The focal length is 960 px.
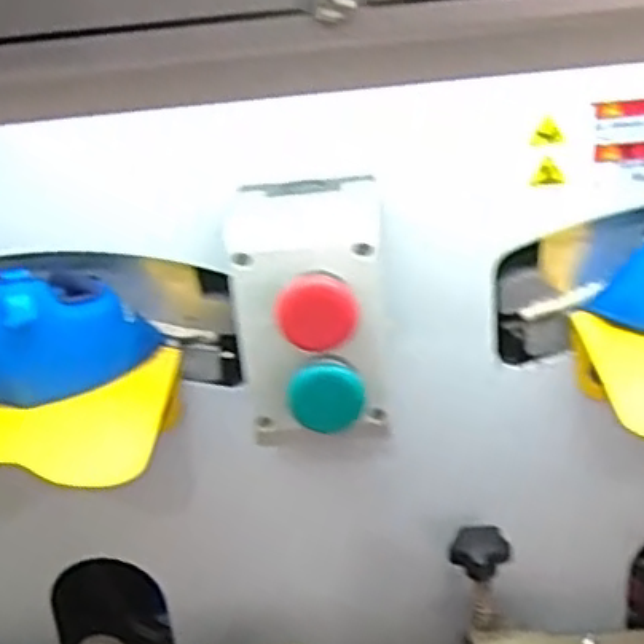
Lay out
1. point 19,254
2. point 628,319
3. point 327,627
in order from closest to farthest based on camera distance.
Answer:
1. point 628,319
2. point 19,254
3. point 327,627

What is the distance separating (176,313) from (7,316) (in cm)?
11.9

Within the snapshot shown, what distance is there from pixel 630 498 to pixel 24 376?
0.366 m

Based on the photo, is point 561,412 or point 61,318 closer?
point 61,318

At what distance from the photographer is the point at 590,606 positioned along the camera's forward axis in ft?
1.986

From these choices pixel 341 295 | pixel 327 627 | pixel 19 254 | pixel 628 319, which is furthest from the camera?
pixel 327 627

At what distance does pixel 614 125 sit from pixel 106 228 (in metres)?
0.313

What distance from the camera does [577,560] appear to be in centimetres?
59.7

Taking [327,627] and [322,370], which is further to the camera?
[327,627]

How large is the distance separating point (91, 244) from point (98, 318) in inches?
4.44

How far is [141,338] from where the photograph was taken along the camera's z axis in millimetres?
542

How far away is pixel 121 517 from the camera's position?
1.997 feet

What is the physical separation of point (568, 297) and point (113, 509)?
12.10 inches

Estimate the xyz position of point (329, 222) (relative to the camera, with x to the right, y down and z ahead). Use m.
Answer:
(0.004, -0.049, 0.475)

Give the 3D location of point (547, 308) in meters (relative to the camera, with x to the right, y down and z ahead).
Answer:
(0.131, -0.008, 0.558)

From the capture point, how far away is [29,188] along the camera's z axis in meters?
0.557

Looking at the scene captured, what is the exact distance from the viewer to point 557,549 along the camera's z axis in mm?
592

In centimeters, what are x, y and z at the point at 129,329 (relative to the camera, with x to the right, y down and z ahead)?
(-10.7, 0.4, 53.4)

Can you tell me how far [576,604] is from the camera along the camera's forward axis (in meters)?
0.601

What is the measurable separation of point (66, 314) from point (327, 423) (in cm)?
14.3

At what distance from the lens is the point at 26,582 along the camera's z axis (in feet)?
2.064

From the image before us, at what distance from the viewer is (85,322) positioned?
498 mm
